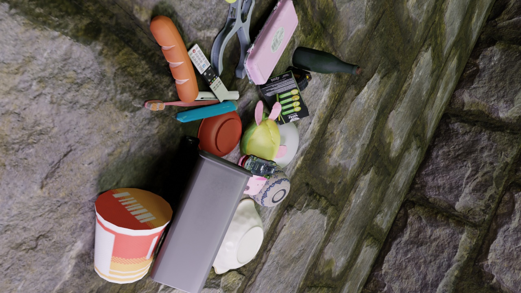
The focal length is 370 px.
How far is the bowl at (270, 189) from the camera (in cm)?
98.9
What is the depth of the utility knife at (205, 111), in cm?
74.7
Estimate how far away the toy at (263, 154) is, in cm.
88.2
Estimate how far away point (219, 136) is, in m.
0.790
